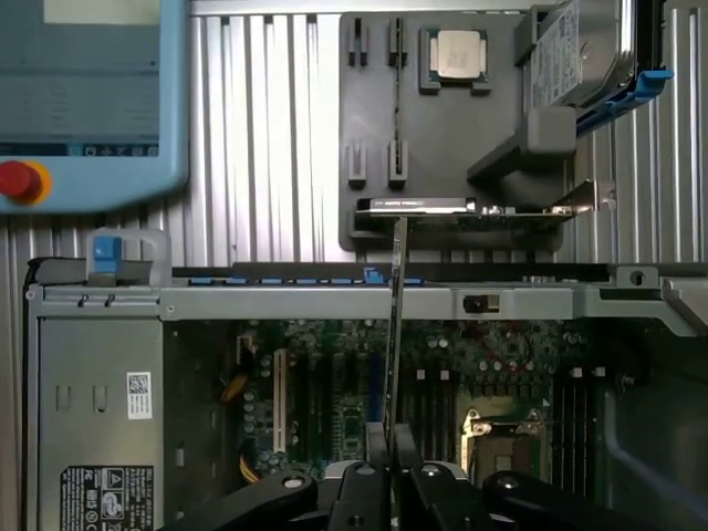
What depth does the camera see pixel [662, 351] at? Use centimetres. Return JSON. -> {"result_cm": 31.8}
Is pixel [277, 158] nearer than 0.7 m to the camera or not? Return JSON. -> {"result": true}
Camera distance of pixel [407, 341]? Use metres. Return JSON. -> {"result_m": 0.387}
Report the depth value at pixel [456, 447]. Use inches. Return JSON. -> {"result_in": 15.2}
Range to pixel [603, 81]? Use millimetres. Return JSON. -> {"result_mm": 270}
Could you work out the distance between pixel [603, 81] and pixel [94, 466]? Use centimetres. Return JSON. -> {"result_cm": 37.5}
